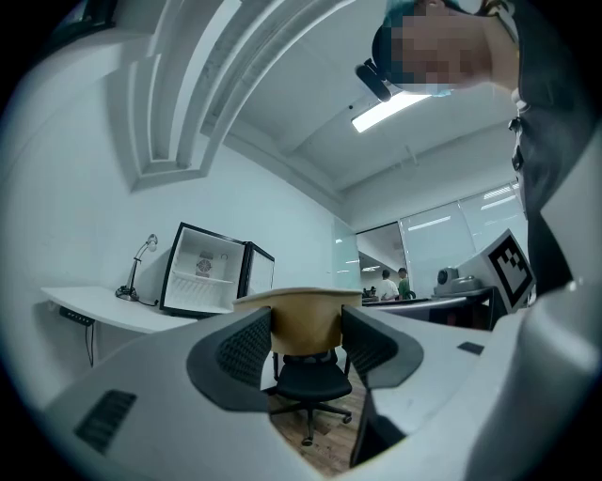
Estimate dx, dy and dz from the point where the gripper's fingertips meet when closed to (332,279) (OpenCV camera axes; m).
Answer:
(0.443, 0.567, 1.994)

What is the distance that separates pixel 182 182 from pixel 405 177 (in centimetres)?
348.4

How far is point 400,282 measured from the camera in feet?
7.87

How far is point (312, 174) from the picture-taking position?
2562 mm

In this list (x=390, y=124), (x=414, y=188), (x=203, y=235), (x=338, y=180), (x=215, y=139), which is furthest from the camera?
(x=338, y=180)

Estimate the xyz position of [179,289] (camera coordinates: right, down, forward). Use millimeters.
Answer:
(-765, 314, 685)

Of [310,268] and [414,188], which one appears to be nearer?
[310,268]

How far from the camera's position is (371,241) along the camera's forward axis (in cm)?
326.2

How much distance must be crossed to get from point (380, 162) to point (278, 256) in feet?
8.50

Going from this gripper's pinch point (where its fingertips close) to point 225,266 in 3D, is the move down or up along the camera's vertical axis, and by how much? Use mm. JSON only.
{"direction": "down", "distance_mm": 144}

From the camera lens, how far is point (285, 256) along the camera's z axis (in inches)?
62.05

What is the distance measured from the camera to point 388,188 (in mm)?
2590

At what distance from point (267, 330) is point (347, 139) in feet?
8.93

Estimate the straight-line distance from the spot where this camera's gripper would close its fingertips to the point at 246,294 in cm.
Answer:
78.7

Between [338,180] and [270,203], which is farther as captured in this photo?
[338,180]

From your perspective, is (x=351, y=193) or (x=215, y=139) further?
(x=351, y=193)

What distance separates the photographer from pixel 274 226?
157.2 centimetres

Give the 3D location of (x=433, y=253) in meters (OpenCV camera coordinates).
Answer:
(2.198, 0.239, 1.901)

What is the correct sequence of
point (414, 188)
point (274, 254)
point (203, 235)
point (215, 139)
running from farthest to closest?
point (414, 188) > point (274, 254) > point (215, 139) > point (203, 235)

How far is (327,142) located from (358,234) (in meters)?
1.96

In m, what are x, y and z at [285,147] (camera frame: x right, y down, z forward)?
(-0.284, -1.478, 2.054)

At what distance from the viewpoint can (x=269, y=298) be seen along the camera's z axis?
9.5cm

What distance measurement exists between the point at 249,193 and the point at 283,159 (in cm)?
104.9

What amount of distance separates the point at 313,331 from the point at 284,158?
2465 millimetres

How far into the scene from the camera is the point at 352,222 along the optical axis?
303.6 centimetres

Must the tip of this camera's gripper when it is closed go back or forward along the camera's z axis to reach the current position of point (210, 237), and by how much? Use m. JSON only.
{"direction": "forward", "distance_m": 0.637}

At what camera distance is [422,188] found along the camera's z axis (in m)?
2.10
